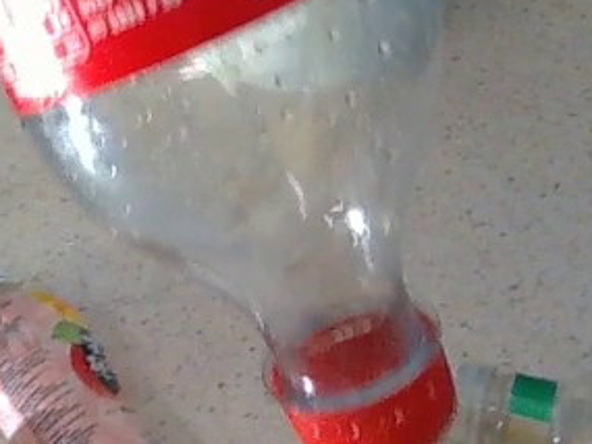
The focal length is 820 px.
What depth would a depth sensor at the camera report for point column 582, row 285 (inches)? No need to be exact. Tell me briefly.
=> Along the camera's viewing axis, point column 582, row 285 is 19 inches out.
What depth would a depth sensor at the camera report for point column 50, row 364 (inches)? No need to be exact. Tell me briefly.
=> Along the camera's viewing axis, point column 50, row 364 is 16 inches out.
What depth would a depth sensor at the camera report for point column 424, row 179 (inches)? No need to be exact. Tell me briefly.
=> Along the camera's viewing axis, point column 424, row 179 is 22 inches out.
